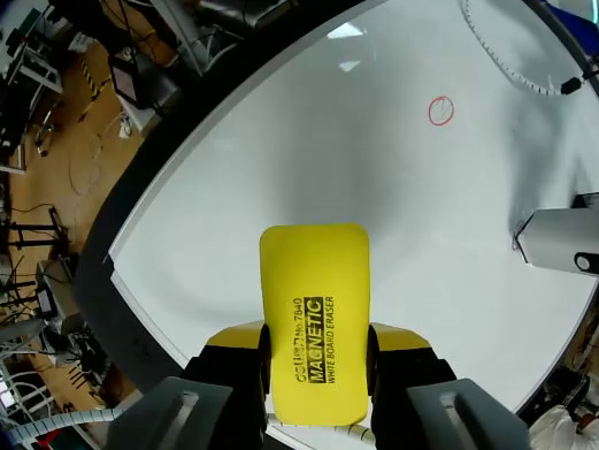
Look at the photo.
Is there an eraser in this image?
yep
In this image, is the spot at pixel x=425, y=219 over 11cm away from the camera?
yep
